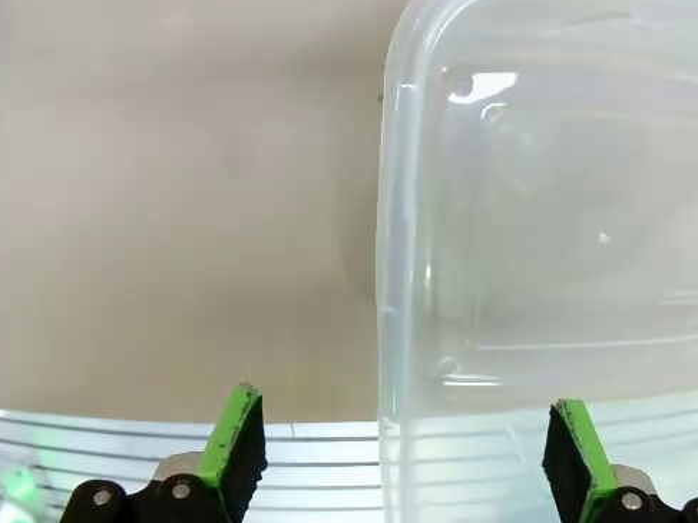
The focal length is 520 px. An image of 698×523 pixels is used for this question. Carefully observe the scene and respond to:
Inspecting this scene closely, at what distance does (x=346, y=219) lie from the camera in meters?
0.217

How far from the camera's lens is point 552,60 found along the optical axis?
0.633 feet

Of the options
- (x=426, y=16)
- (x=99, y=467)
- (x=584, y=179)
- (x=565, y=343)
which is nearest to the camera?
(x=426, y=16)

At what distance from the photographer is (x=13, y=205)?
0.689ft

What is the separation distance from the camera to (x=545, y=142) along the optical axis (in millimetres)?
205

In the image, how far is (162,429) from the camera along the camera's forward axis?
431 mm

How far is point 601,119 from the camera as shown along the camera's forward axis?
201 millimetres

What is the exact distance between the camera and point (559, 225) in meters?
0.218

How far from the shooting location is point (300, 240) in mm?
219

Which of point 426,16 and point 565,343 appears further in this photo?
point 565,343

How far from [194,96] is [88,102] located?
4.9 centimetres

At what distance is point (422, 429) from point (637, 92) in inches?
7.71

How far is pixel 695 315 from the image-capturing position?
0.236 metres

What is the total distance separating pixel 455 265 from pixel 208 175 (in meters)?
0.112

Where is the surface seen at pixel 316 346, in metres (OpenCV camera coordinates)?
(-0.015, 0.039, 0.238)

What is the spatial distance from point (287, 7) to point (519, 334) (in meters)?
0.178

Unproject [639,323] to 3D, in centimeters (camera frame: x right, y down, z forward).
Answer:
(14.9, 3.1, 23.7)

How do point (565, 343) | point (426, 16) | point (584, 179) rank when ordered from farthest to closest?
1. point (565, 343)
2. point (584, 179)
3. point (426, 16)

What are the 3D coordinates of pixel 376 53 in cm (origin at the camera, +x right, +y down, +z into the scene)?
(1.0, -8.1, 19.2)

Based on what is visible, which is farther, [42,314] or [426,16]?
[42,314]

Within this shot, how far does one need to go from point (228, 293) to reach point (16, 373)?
14.1cm

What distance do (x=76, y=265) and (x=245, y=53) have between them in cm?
12.4

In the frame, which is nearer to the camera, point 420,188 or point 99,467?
point 420,188
